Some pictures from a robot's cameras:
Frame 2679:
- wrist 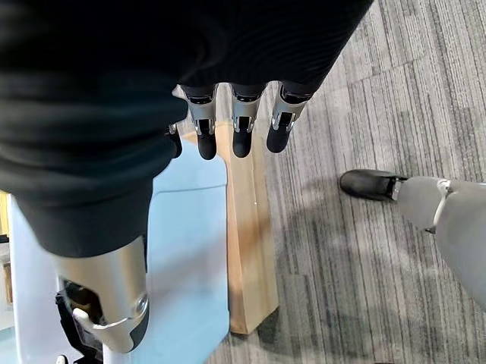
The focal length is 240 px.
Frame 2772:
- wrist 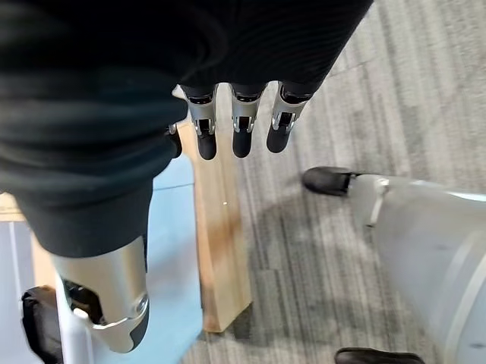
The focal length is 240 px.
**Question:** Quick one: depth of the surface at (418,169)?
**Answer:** 20.8 inches

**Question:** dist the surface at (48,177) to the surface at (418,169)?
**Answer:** 26.1 inches

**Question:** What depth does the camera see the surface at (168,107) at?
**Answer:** 2.4 inches

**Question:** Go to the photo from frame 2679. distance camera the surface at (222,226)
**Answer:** 19.6 inches

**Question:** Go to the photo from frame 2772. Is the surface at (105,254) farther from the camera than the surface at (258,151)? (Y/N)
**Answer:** N

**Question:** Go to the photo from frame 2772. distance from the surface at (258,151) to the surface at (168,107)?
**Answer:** 23.7 inches

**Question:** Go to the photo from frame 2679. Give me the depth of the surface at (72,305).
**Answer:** 2.9 inches

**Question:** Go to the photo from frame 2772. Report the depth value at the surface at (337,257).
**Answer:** 22.9 inches

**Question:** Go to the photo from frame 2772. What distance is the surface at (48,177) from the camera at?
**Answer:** 2.0 inches

